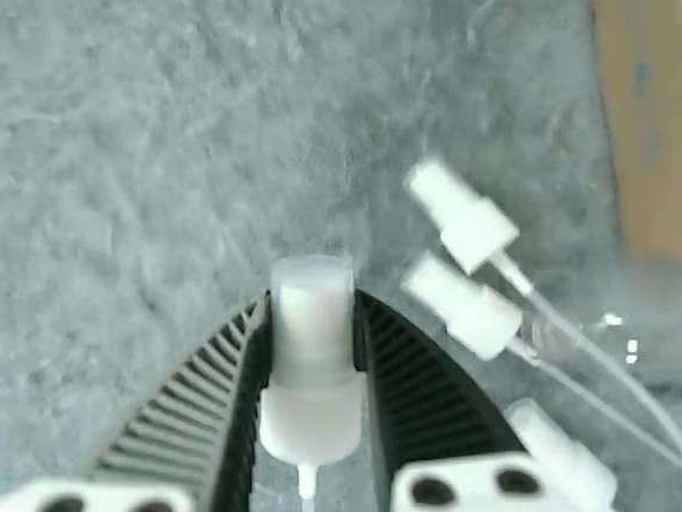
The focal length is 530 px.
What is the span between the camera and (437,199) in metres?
0.175

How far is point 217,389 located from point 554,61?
16.7 cm

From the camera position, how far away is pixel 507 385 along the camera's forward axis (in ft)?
0.638

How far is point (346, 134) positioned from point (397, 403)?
0.114m

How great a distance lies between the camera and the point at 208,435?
0.089 meters

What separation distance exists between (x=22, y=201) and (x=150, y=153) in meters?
0.046

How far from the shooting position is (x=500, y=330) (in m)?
0.176

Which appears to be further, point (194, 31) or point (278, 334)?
point (194, 31)

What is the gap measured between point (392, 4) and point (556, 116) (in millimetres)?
71

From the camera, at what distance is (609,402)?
0.196m

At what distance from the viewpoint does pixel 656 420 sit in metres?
0.197

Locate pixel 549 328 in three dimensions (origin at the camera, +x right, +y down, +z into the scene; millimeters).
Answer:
(73, 25, 188)

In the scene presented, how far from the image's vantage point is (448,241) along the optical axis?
0.569ft

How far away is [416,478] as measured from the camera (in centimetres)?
7.7

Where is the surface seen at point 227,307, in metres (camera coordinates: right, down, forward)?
(-0.040, 0.018, 0.186)

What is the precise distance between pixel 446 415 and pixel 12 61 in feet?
0.593

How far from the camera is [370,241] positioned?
0.619 feet

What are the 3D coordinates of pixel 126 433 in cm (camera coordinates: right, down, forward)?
(-3.6, 3.0, 9.0)

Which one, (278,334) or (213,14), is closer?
(278,334)

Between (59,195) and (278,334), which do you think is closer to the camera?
(278,334)

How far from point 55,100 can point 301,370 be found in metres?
0.130
